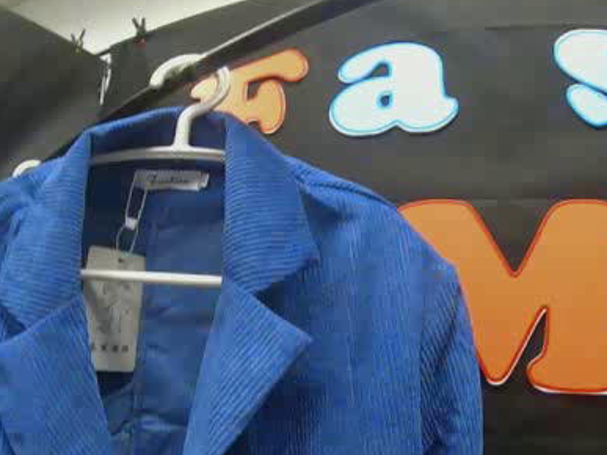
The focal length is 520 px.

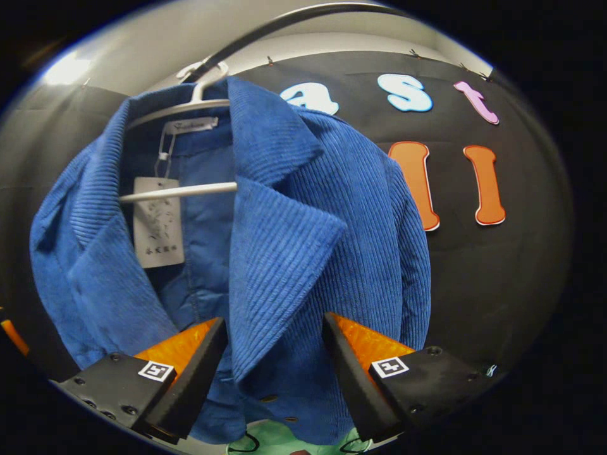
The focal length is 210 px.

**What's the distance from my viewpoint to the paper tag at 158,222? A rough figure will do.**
Along the camera's viewing axis, the paper tag at 158,222 is 6 inches out.

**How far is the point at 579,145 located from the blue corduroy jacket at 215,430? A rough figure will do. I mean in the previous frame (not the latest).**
The vector from the point at 579,145 to the blue corduroy jacket at 215,430 has a length of 31 inches.

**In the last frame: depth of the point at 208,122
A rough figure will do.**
The distance between the lens and the point at 208,122 is 6 inches.

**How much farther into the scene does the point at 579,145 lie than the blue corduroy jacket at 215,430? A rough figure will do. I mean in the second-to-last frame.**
The extra depth of the point at 579,145 over the blue corduroy jacket at 215,430 is 21 inches.

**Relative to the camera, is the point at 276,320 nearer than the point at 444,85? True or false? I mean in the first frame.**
True

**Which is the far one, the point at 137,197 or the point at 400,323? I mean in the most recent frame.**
Between the point at 137,197 and the point at 400,323, the one lying at greater depth is the point at 400,323.

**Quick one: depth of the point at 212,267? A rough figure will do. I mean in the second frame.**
Seen from the camera, the point at 212,267 lies at a depth of 7 inches.

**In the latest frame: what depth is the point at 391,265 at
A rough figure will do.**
The distance between the lens and the point at 391,265 is 6 inches.

